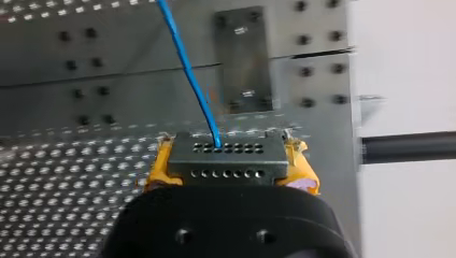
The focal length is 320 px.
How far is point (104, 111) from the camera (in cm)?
36.0
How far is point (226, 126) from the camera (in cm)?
34.4
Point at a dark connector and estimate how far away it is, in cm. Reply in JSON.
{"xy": [226, 166], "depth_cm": 11.7}
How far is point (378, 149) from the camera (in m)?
0.36
